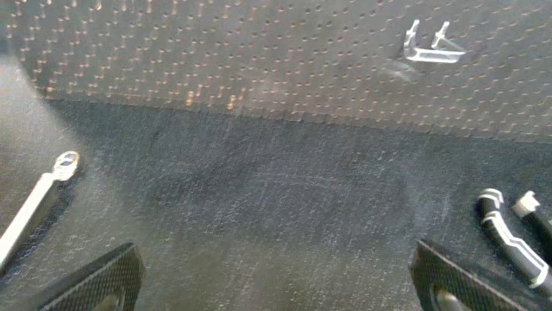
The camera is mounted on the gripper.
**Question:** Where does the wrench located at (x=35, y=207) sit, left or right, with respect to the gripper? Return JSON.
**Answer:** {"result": "left"}

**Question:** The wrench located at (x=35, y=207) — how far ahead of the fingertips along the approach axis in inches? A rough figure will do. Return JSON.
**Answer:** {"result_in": 4}

